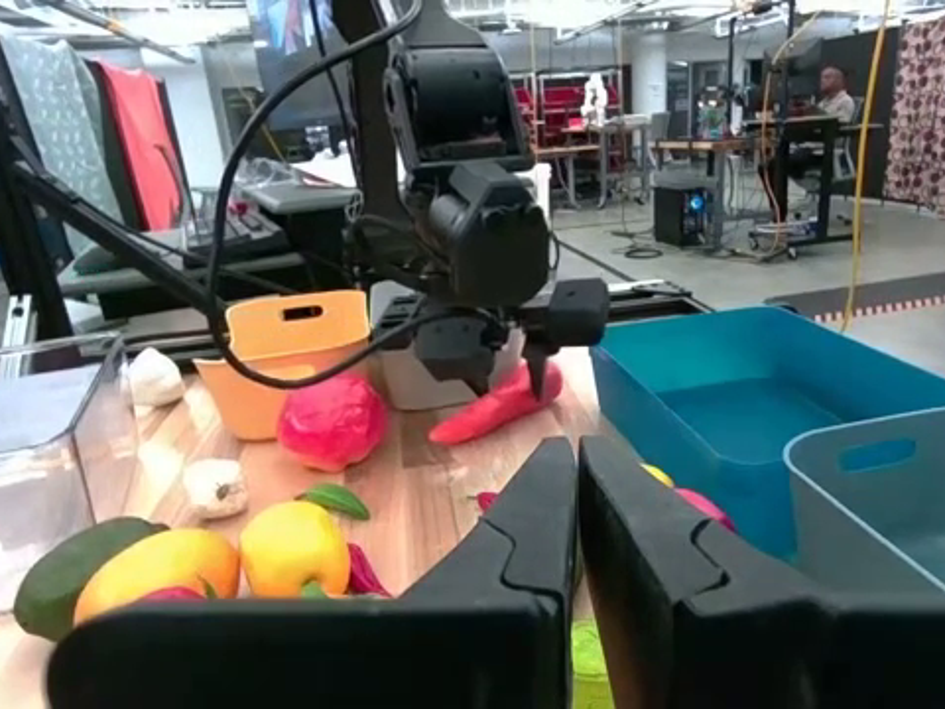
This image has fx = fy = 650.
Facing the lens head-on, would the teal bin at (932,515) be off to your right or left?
left
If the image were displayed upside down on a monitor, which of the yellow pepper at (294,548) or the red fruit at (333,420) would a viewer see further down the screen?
the red fruit
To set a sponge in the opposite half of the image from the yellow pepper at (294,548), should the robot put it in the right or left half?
right
